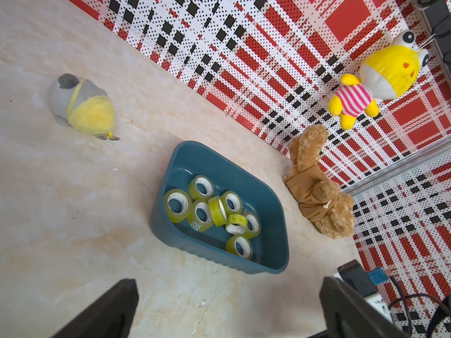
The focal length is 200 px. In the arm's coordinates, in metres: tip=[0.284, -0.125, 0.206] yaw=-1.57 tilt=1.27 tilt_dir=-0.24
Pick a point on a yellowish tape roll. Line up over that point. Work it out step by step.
Yellowish tape roll: at (175, 194)
Going straight down, the gripper lands at: (113, 329)
Error right in the image ≈ 0.030 m
Error up in the image ≈ 0.166 m
Image right, in the arm's axes = (cos(yaw), sin(yaw)) = (cos(-1.57), sin(-1.57)) = (0.001, -1.000)
Image up, in the arm's axes = (-sin(yaw), cos(yaw)) = (1.000, 0.001)
Move = error right × image right + error up × image up = 0.030 × (0.001, -1.000) + 0.166 × (1.000, 0.001) = (0.166, -0.030) m
Target = tip + move = (0.284, -0.125) + (0.166, -0.030) = (0.450, -0.155) m
Distance to move = √(0.166² + (-0.030)²) = 0.169 m
Lined up to begin with (within 0.02 m)? 0.169 ≥ 0.02, so no
